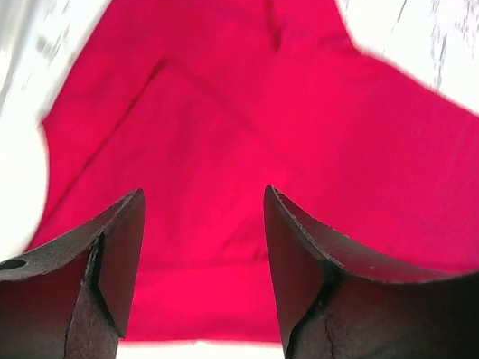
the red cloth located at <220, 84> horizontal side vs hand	right
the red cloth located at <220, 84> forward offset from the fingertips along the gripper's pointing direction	0.16 m
